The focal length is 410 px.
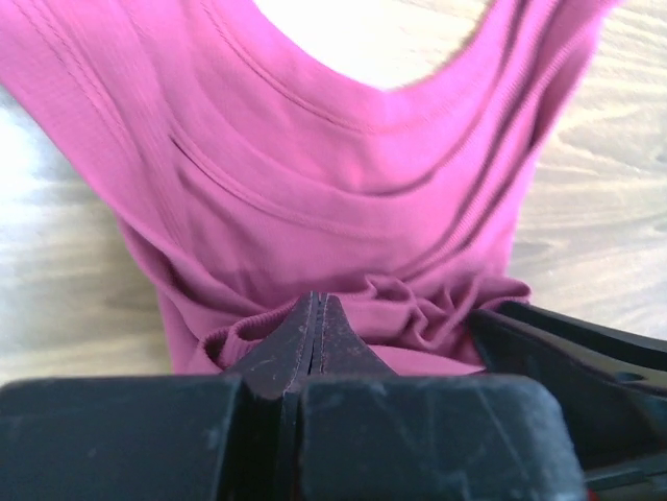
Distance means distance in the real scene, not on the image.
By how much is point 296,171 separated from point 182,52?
2.30 inches

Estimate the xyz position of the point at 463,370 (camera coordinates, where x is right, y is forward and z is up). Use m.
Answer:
(0.062, 0.199, -0.055)

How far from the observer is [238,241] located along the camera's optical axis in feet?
0.54

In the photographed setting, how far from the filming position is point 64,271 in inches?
5.40

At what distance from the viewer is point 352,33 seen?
16.6 centimetres

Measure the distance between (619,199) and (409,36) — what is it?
8.91 inches

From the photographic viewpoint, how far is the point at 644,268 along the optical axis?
355 millimetres

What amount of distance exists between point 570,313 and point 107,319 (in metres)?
0.31

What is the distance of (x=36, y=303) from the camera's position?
0.444ft

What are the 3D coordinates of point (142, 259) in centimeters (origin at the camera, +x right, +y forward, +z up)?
(-6.7, 14.0, -0.1)

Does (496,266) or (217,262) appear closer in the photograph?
(217,262)

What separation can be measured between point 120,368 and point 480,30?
0.22m

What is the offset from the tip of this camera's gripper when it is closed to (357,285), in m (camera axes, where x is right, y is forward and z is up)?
(0.016, 0.049, 0.002)

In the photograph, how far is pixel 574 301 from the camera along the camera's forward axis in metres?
0.31

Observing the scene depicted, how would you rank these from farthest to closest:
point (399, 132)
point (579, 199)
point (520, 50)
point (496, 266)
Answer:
1. point (579, 199)
2. point (496, 266)
3. point (520, 50)
4. point (399, 132)

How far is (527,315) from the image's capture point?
20.6cm

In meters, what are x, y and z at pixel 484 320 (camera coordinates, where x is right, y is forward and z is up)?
(0.071, 0.197, -0.031)

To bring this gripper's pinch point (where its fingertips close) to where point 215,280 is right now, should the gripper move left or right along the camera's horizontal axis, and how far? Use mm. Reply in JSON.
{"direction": "left", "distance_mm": 41}

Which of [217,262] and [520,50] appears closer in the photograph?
[217,262]

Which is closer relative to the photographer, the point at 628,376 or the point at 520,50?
the point at 628,376

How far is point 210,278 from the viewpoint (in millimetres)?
154

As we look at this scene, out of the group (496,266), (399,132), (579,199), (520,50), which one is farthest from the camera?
(579,199)

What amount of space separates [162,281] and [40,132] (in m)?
0.06

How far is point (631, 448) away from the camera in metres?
0.14

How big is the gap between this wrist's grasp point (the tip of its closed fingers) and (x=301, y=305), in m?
0.02

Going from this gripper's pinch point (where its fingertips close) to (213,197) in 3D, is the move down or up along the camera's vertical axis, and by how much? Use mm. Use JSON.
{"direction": "up", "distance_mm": 38}

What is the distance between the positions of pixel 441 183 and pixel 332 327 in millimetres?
126
